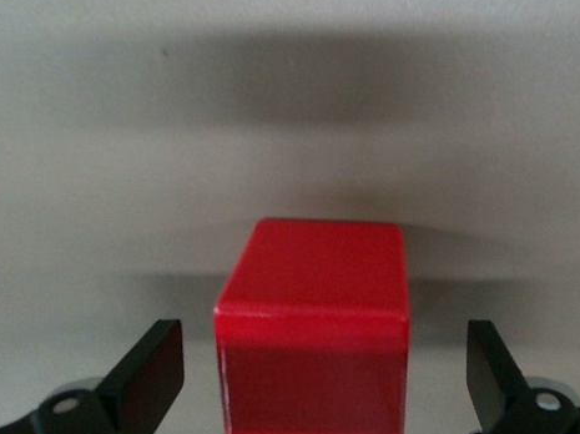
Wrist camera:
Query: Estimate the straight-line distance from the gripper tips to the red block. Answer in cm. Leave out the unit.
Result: 6.0
